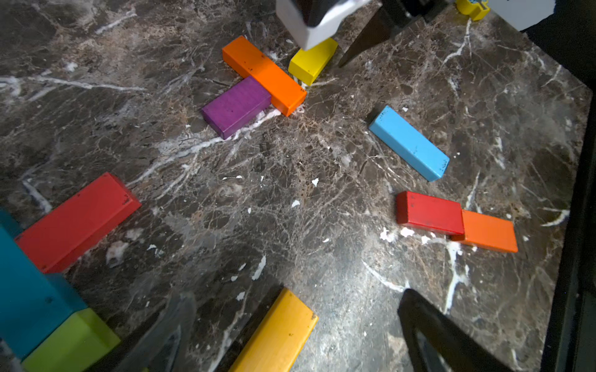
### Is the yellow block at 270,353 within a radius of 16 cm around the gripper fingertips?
yep

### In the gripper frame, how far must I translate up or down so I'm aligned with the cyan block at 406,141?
up by 2.4 cm

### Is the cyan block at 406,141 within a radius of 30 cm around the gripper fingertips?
yep

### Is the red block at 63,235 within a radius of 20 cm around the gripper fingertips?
yep

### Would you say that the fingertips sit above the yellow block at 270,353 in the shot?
yep

